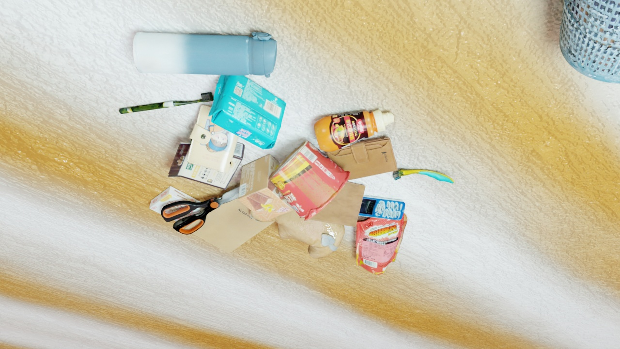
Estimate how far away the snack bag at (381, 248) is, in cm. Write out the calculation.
Opposite edges: (379, 218), (379, 274)
Real size across the line of sight ~ 14.5 cm
Size in pixels = 274 - 218 = 56 px
Focal length ~ 440 px
Depth = focal length * real size / size in pixels = 440 * 14.5 / 56 = 113.9 cm
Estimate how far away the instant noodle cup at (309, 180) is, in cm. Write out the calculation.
Opposite edges: (286, 202), (330, 159)
Real size across the line of sight ~ 12.1 cm
Size in pixels = sqrt((330 - 286)**2 + (202 - 159)**2) = 62 px
Depth = focal length * real size / size in pixels = 440 * 12.1 / 62 = 85.9 cm
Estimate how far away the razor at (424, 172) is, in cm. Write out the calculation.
Opposite edges: (392, 175), (451, 178)
Real size across the line of sight ~ 12.9 cm
Size in pixels = sqrt((451 - 392)**2 + (178 - 175)**2) = 59 px
Depth = focal length * real size / size in pixels = 440 * 12.9 / 59 = 96.2 cm
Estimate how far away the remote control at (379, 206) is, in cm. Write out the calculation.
Opposite edges: (360, 206), (404, 210)
Real size across the line of sight ~ 10.3 cm
Size in pixels = sqrt((404 - 360)**2 + (210 - 206)**2) = 44 px
Depth = focal length * real size / size in pixels = 440 * 10.3 / 44 = 103.0 cm
